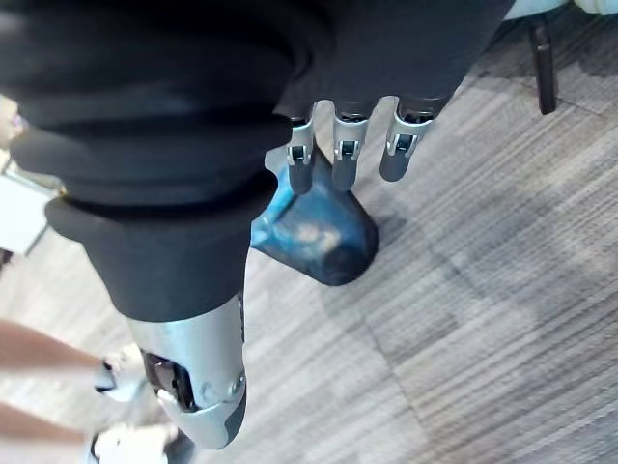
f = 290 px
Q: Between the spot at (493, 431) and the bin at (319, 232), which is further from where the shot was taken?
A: The bin at (319, 232)
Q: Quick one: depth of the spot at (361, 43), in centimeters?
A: 7.3 centimeters
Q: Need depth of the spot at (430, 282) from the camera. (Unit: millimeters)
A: 471 millimeters
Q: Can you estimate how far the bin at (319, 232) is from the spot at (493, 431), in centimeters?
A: 36.2 centimeters
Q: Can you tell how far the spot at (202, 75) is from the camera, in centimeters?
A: 6.2 centimeters
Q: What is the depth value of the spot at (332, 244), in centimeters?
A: 53.2 centimeters
